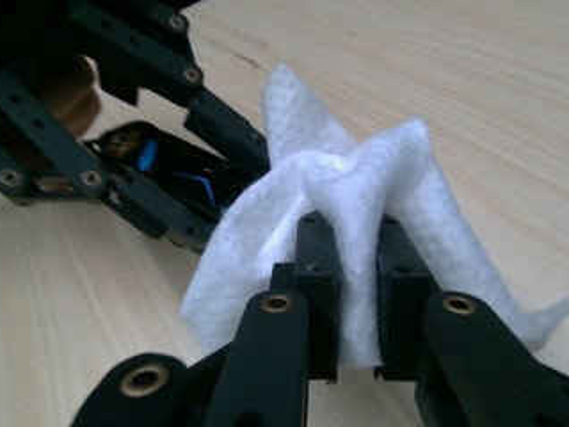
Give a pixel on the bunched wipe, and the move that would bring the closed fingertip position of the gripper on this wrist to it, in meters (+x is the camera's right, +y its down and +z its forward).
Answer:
[349,178], offset (0.000, -0.014, -0.023)

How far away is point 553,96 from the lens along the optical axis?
0.714 feet

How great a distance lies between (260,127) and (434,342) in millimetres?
225

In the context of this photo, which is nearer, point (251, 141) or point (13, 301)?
point (251, 141)

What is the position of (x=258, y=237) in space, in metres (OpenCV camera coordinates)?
(-0.006, 0.006, 0.097)

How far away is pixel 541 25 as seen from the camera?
26.8 cm

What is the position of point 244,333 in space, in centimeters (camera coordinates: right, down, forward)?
(-0.6, 1.9, 6.1)

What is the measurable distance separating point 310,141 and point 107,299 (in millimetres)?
141

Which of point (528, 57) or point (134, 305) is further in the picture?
point (528, 57)

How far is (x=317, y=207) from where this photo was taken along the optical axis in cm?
9.7

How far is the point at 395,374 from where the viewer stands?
7.5 cm

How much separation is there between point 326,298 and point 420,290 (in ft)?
0.057

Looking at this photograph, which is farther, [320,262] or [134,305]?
[134,305]

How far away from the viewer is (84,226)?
0.793 ft

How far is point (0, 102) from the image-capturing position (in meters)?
0.129

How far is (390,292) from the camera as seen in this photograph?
0.071 metres

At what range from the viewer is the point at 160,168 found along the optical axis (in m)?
0.163

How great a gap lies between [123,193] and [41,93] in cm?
6.9
